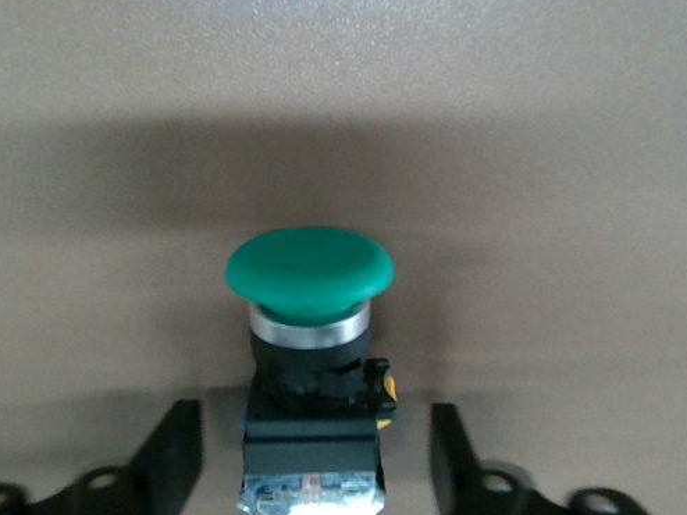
Seen from the camera, the tiny green-capped push button at pixel x=306, y=274 lies at a depth of 4.8 inches.
In reality, the tiny green-capped push button at pixel x=306, y=274 is 1.5 inches wide.
